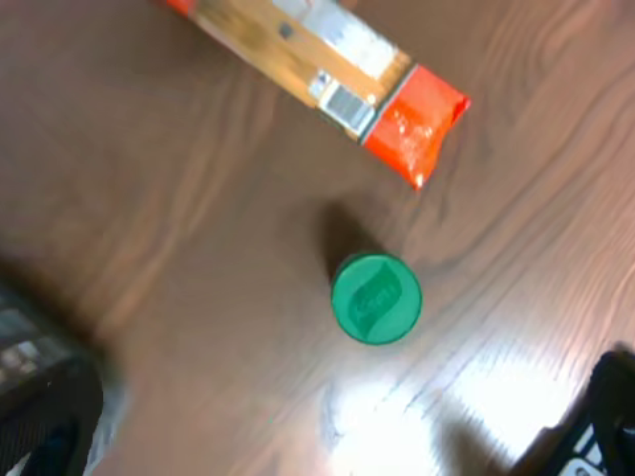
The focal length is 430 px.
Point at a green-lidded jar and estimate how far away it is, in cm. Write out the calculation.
Location: (377, 300)
Edges: (376, 253), (376, 344)
Apparent size = 344 − 253 = 91 px
Real size ≈ 6.6 cm
Distance from the camera = focal length × real size / apparent size = 430 × 6.6 / 91 = 31.2 cm
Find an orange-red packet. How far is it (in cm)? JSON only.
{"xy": [318, 66], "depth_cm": 36.0}
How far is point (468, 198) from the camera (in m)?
0.393
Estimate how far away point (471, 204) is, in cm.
39.3
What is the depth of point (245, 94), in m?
0.389
